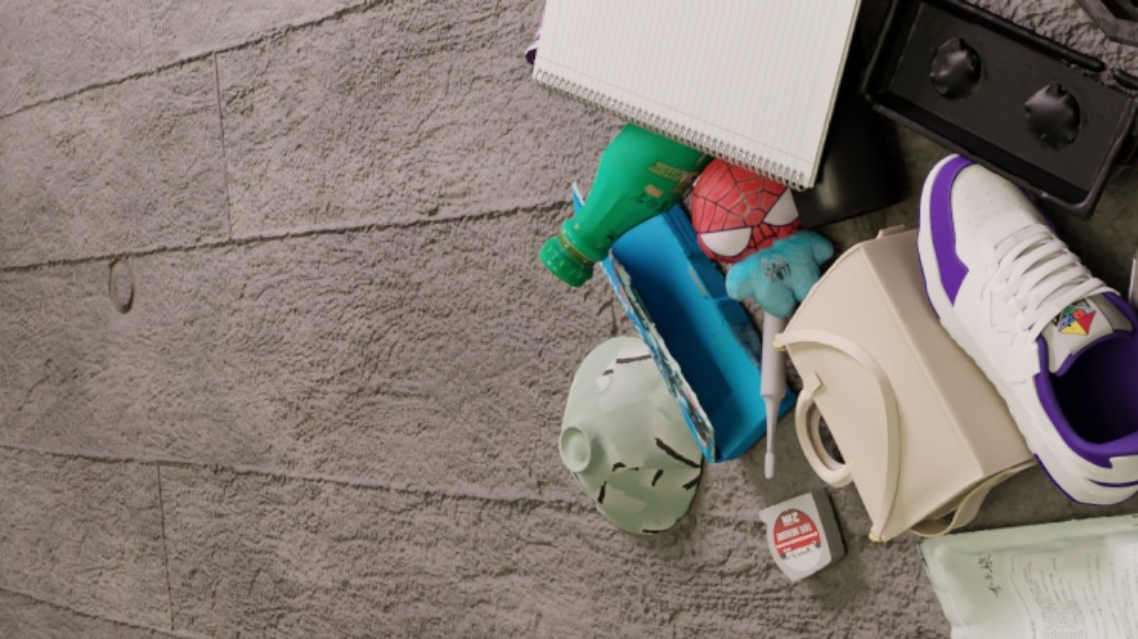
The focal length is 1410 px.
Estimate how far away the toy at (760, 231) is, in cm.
103.8
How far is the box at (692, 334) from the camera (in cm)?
112.1
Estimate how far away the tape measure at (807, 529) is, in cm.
107.7
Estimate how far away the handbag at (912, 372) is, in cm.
98.5
